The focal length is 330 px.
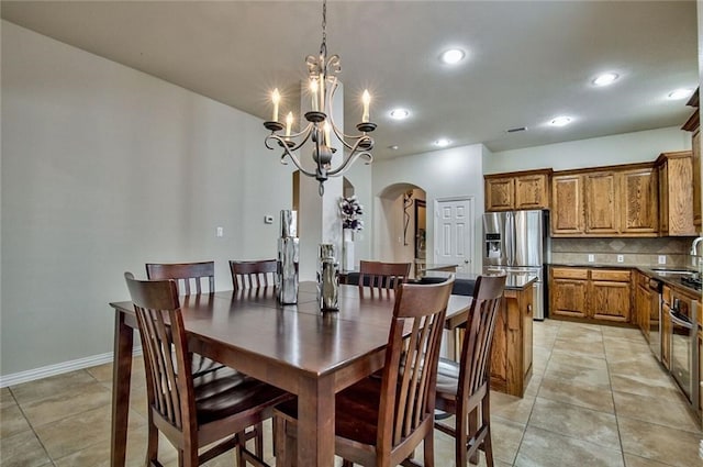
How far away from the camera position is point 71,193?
281 cm

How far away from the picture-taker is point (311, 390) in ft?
2.76

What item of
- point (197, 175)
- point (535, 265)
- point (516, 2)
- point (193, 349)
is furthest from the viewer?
point (535, 265)

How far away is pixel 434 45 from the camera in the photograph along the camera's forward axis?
273cm

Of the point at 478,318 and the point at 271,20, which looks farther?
the point at 271,20

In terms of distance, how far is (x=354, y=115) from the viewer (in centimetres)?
429

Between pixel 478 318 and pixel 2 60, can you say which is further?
pixel 2 60

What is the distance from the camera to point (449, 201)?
5.77 meters

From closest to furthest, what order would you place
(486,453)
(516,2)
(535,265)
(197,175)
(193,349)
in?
(193,349), (486,453), (516,2), (197,175), (535,265)

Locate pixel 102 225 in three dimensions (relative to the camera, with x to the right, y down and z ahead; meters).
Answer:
(-2.22, -0.07, 2.98)

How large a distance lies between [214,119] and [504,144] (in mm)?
4431

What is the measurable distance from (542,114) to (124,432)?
496cm

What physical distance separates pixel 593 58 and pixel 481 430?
3.19 metres

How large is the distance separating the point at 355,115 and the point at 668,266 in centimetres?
479

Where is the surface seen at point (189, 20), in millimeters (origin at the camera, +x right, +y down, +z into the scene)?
(-1184, -1557, 2438)

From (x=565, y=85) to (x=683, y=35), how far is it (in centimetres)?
91

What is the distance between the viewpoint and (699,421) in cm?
209

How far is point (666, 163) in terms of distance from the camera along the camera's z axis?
4191 millimetres

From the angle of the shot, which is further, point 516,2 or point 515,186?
point 515,186

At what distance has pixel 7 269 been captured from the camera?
2510 mm

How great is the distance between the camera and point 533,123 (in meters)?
4.50

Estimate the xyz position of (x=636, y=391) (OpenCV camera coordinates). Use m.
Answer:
(2.18, 1.21, 2.55)

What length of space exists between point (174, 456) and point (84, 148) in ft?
8.52
